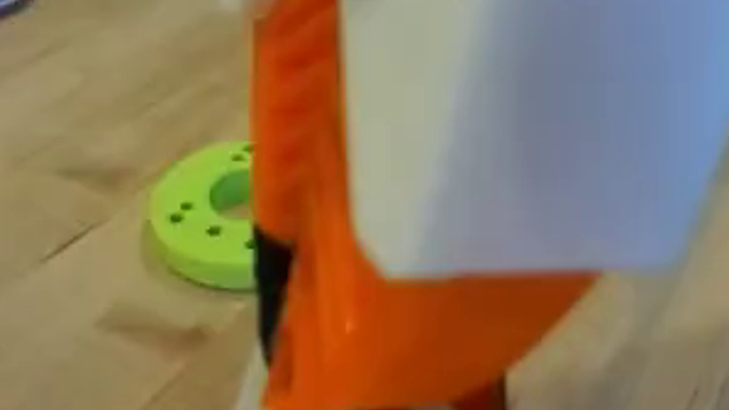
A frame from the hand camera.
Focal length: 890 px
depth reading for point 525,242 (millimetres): 92
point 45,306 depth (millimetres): 392
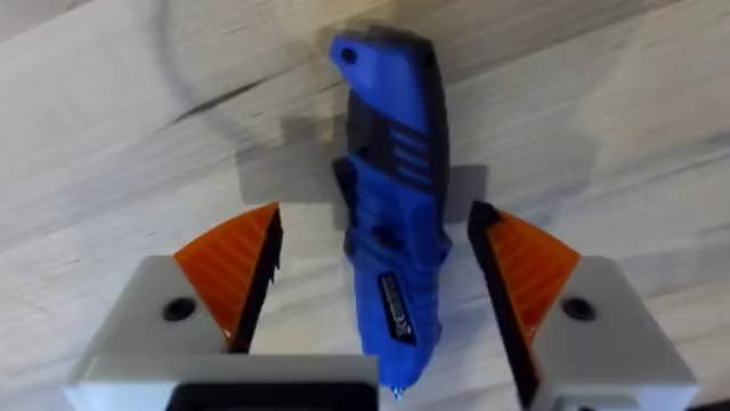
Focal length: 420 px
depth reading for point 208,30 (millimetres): 191
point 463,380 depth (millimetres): 310
